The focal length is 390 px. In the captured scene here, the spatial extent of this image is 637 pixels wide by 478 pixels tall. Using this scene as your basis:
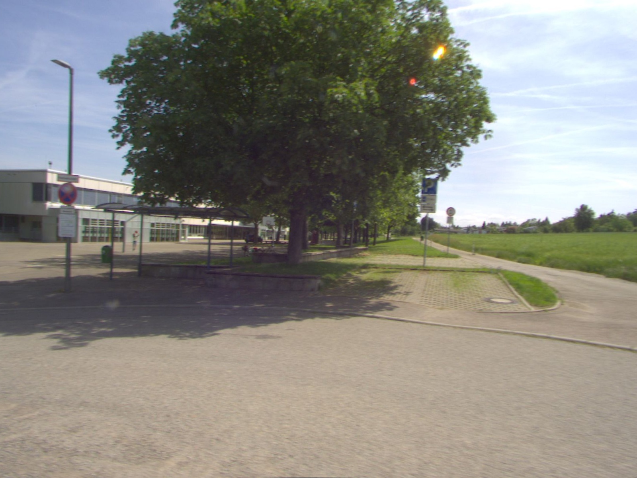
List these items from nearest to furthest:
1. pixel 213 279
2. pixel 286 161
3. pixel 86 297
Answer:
pixel 286 161 < pixel 86 297 < pixel 213 279

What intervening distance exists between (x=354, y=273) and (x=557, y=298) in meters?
6.36

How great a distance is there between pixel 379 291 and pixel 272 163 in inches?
176

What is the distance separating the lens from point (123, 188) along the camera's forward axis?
179 feet

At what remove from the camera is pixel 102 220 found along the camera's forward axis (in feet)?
151

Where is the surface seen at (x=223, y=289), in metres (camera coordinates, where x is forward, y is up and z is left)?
(11.29, -1.42, 2.77)

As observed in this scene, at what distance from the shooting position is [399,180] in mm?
14809

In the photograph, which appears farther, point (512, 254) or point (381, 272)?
point (512, 254)

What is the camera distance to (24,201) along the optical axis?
47.4 m

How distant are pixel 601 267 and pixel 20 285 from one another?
72.0 ft

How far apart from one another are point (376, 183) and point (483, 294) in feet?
16.9

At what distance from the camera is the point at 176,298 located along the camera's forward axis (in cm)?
1003

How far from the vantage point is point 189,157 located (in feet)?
33.1

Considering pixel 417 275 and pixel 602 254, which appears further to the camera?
pixel 602 254

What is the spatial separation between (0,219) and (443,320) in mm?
58047

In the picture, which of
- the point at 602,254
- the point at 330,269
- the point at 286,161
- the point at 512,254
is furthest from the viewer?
the point at 512,254

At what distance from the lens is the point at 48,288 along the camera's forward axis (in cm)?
1126

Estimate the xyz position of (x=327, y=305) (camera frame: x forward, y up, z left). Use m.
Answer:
(8.96, -1.47, -0.19)

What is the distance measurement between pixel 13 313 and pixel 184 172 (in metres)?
5.02

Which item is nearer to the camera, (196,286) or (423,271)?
(196,286)

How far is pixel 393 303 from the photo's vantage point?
9.19 meters

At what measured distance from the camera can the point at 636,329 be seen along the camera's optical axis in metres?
6.70

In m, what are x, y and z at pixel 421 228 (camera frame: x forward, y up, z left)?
(44.83, 1.12, -11.74)
